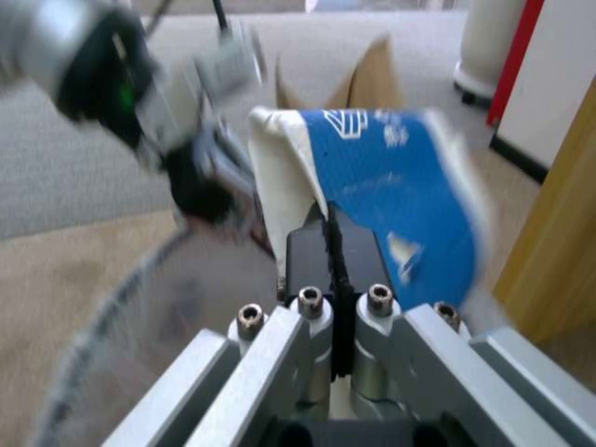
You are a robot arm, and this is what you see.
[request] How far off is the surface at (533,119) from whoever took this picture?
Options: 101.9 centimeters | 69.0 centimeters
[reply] 101.9 centimeters
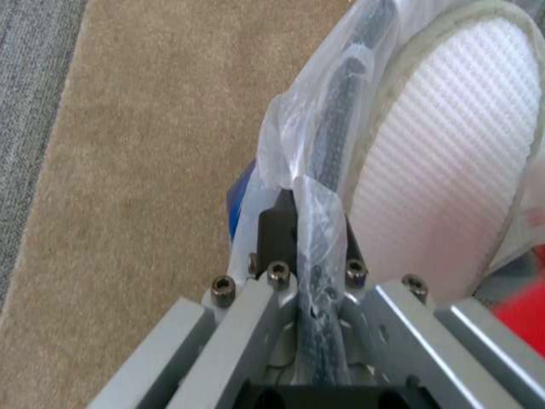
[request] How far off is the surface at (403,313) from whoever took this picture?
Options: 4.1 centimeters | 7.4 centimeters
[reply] 7.4 centimeters
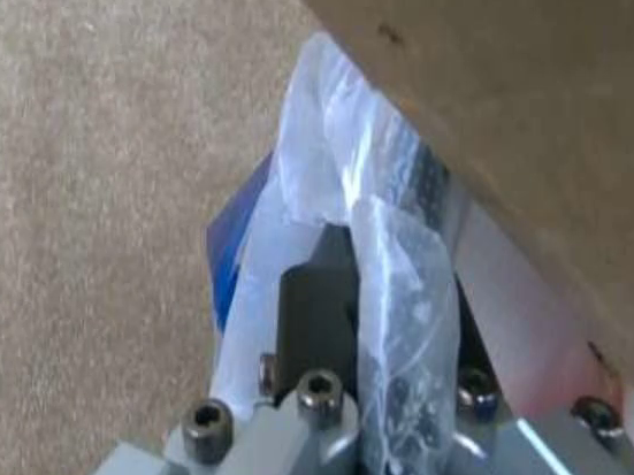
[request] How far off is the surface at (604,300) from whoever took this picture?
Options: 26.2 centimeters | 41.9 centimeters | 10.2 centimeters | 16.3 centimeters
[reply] 10.2 centimeters
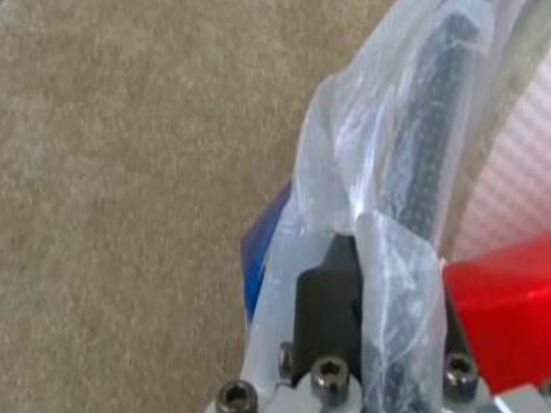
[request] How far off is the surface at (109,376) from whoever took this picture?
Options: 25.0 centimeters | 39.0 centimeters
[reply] 39.0 centimeters
